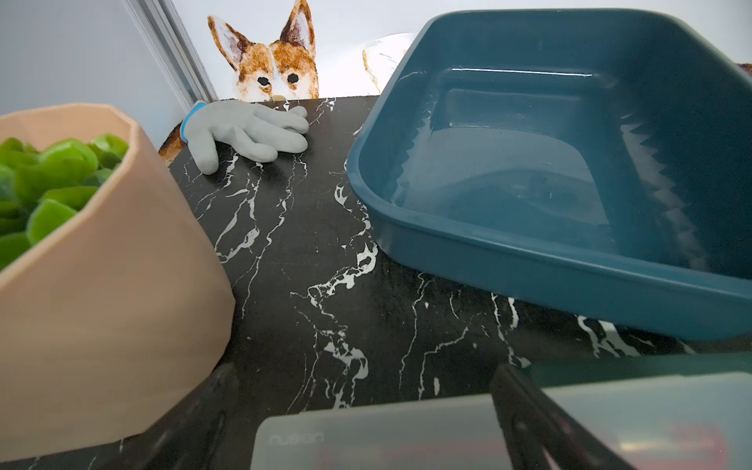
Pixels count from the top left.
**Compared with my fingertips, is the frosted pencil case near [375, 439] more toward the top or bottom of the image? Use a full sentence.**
The frosted pencil case near [375, 439] is closer to the bottom edge than the fingertips.

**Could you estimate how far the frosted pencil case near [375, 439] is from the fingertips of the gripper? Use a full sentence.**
The gap between the jaw tips and the frosted pencil case near [375, 439] is about 3.8 centimetres.

